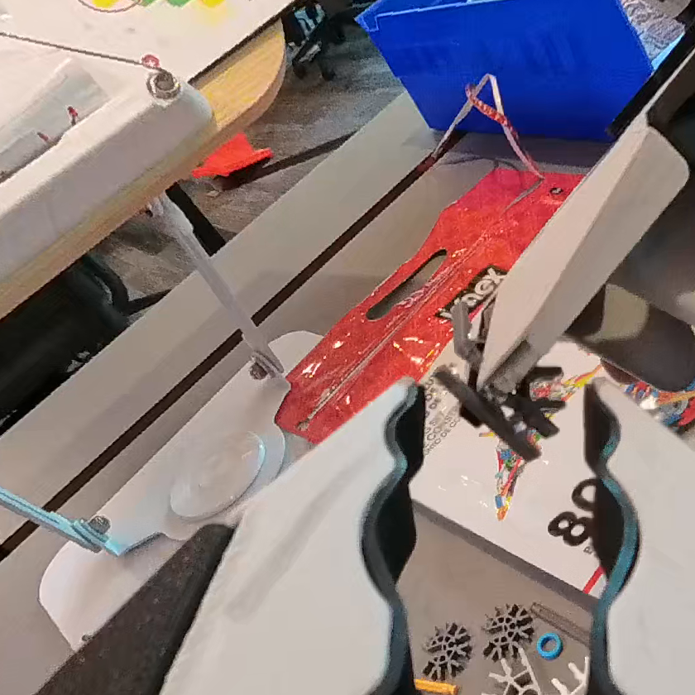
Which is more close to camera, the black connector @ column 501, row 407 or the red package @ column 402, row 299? The black connector.
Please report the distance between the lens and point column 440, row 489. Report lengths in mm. 298 millimeters.
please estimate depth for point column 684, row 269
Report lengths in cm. 14 centimeters.
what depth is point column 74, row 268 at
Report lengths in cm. 143 centimeters.
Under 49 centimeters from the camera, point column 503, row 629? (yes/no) Yes.
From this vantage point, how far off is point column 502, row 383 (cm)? 13 centimeters.
